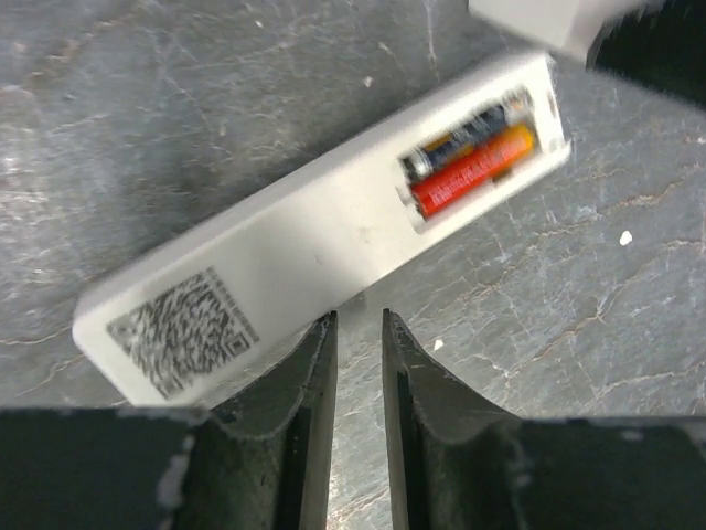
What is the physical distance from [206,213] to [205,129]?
0.023 meters

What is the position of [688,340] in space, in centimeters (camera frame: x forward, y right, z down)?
(24.3, 17.7, 4.0)

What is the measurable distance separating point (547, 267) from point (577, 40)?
94 mm

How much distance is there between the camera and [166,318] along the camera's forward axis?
0.380 ft

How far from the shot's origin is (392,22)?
0.451 feet

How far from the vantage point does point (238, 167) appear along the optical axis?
13.3cm

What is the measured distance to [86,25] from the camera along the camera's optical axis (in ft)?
0.365

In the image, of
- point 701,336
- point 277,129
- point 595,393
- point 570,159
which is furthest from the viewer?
point 701,336

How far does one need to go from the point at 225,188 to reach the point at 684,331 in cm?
24.0

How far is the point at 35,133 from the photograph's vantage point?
0.114 meters

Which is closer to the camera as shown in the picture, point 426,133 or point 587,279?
point 426,133

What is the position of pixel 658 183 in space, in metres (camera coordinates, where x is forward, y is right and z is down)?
(0.200, 0.132, -0.035)

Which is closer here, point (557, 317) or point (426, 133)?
point (426, 133)

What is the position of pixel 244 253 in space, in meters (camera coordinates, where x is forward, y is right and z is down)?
(0.119, -0.027, -0.003)

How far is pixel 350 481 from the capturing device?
0.182 m

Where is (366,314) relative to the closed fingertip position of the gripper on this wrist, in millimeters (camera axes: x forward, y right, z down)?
(14, 3, -3)

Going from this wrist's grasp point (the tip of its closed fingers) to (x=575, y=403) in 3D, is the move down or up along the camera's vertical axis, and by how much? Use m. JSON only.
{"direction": "down", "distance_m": 0.046}

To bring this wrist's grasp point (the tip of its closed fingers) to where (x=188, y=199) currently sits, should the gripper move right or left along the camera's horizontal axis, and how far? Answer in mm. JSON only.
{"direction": "left", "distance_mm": 47}

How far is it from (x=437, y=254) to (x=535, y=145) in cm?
4.8

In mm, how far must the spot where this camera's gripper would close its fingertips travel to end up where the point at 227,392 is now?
47

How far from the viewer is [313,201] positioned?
0.398 ft

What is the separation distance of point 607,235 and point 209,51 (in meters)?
0.168

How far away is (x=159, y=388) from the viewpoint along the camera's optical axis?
121 millimetres

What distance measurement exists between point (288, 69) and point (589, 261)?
0.476ft

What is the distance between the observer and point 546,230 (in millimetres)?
183

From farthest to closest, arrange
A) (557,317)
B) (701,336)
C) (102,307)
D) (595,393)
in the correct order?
1. (701,336)
2. (595,393)
3. (557,317)
4. (102,307)
